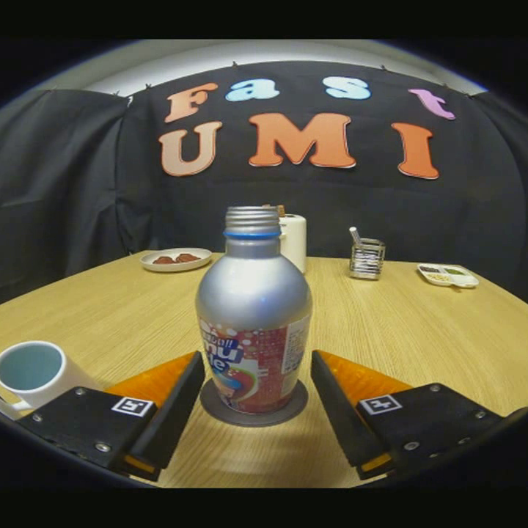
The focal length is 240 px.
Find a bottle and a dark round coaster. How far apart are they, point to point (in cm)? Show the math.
Bottle: at (253, 315), depth ≈ 11.2 cm
Dark round coaster: at (253, 415), depth ≈ 15.4 cm
Difference in the image plane ≈ 10.9 cm
Depth difference = 15.4 - 11.2 = 4.2 cm
Straight-line distance = √(difference in the image plane² + depth difference²) = √(10.9² + 4.2²) = 11.7 cm
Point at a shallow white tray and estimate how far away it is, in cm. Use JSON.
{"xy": [447, 275], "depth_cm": 43.8}
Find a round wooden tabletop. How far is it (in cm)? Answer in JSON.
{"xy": [399, 331], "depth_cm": 27.7}
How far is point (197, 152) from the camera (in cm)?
83.2
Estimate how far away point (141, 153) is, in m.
0.918
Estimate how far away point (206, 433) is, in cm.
14.0
